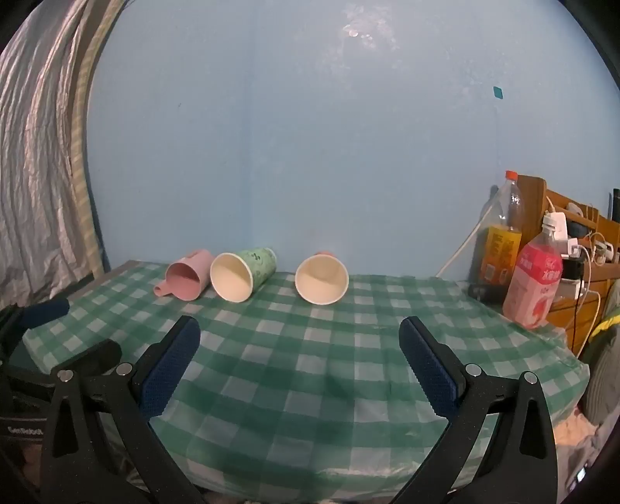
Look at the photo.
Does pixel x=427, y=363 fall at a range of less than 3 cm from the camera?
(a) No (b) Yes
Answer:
a
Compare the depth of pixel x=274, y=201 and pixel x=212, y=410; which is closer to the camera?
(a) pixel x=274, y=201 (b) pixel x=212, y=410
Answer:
b
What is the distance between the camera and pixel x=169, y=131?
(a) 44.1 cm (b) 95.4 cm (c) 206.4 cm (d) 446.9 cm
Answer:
a
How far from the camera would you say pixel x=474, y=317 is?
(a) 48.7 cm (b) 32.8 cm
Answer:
b
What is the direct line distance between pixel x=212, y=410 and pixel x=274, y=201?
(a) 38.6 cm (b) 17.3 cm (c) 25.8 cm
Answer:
a
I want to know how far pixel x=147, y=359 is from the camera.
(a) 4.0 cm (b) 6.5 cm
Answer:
b
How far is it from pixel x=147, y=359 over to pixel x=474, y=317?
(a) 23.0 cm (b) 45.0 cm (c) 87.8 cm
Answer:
b
